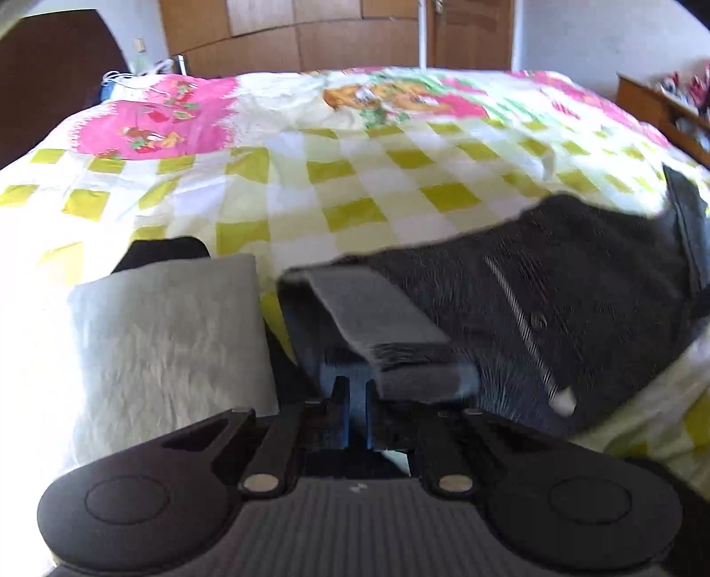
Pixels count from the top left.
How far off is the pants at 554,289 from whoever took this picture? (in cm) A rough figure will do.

24

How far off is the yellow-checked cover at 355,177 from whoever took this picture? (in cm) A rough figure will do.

38

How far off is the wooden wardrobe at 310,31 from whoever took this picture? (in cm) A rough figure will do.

156

